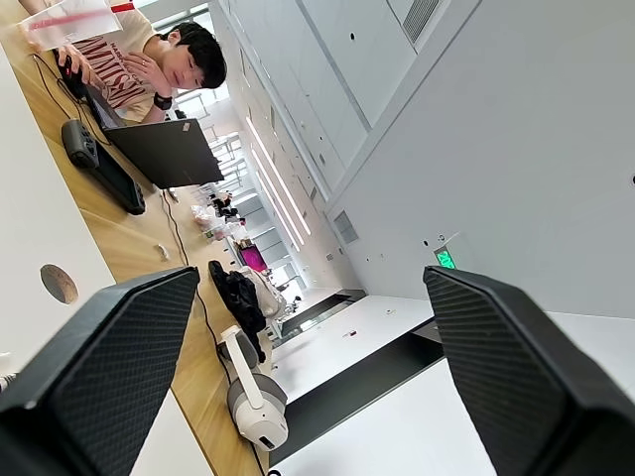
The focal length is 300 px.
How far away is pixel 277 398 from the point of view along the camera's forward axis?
628 millimetres

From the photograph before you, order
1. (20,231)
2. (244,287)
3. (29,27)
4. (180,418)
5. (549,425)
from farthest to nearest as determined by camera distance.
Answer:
(244,287), (29,27), (180,418), (20,231), (549,425)

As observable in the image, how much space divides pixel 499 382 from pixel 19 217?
0.435 meters

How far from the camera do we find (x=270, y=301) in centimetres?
171.0

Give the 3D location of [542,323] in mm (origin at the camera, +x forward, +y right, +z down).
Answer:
(62, 47, 14)

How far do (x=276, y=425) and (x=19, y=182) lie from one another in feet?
1.796

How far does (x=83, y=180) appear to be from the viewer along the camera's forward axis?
522 mm

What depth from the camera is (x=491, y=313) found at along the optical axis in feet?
0.225

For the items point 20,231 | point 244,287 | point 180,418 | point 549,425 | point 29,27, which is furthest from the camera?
point 244,287

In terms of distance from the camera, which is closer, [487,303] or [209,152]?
[487,303]

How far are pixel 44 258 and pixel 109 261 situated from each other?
0.476 ft

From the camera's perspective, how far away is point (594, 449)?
0.154 feet

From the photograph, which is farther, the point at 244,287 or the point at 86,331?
the point at 244,287

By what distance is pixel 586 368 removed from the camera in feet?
0.172

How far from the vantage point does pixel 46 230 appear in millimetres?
348

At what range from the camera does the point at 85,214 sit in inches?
18.40

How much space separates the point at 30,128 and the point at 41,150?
0.035 meters

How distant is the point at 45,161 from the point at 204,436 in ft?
1.538

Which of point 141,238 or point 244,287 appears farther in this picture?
point 244,287

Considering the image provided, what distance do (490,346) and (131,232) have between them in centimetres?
69.2

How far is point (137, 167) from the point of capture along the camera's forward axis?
934 mm

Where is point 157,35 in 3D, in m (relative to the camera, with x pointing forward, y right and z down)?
(1.017, -0.531, -0.750)

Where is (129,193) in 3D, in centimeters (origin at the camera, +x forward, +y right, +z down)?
(64.1, -39.2, -13.3)
